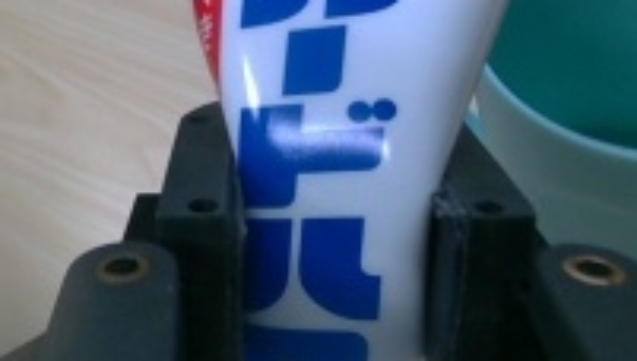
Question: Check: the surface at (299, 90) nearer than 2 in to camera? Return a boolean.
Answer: False

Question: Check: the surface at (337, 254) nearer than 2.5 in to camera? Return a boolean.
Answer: False

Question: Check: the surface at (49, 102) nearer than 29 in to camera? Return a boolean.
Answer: True

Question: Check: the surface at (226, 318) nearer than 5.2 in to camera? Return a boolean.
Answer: True

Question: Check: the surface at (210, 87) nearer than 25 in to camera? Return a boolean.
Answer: True

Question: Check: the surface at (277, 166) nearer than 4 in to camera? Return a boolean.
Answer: True

